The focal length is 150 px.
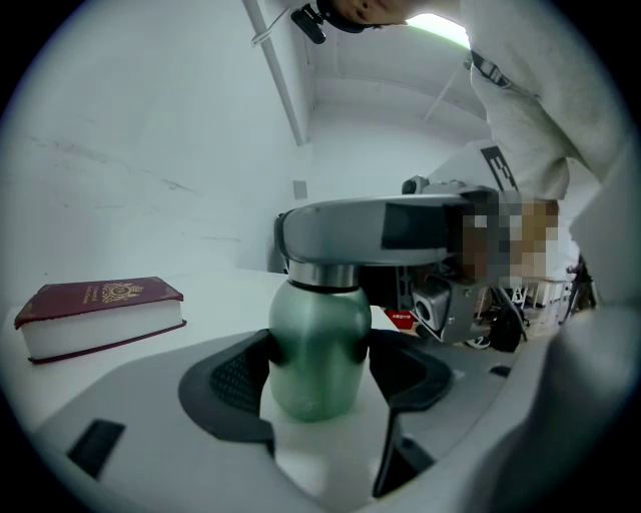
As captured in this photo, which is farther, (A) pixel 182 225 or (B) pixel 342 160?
(B) pixel 342 160

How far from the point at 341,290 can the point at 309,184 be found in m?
1.930

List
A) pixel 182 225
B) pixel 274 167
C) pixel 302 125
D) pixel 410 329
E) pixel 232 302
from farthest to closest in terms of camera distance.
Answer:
pixel 410 329 → pixel 302 125 → pixel 274 167 → pixel 182 225 → pixel 232 302

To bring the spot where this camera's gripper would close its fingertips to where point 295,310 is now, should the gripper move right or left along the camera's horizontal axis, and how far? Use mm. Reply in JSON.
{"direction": "left", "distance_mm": 20}

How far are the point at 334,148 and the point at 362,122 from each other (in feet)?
2.165

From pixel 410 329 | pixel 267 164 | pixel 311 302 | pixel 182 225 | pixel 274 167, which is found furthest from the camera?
pixel 410 329

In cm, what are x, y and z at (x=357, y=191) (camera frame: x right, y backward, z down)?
(45.3, -175.8, -79.9)

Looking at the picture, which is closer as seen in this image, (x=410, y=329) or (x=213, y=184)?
(x=213, y=184)

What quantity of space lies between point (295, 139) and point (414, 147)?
1.646 m

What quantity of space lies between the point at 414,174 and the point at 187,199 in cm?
233.5

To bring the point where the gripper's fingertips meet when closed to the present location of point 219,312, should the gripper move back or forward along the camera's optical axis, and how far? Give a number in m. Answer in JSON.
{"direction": "forward", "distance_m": 0.128}

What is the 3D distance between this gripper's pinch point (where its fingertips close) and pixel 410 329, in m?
2.198

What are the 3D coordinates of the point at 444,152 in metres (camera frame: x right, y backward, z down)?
(1.895, -1.655, -1.590)

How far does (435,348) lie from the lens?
2.03 inches

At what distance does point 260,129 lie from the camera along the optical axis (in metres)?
0.758

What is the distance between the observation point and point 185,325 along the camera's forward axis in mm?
170

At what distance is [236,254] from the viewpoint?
72.8cm

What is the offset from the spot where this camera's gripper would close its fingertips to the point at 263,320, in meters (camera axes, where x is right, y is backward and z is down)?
(-0.105, -0.130, 0.056)

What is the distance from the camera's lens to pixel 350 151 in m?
1.738

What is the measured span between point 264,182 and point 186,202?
2.138 feet

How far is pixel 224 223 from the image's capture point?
612mm

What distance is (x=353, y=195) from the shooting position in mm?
1764

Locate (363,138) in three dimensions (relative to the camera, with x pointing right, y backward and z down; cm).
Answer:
(58.3, -172.3, -161.1)

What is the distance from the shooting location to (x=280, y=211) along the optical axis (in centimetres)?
133.2

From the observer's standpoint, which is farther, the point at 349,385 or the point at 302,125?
the point at 302,125

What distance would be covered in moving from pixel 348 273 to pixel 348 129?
2.460 meters

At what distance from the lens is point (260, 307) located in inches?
11.50
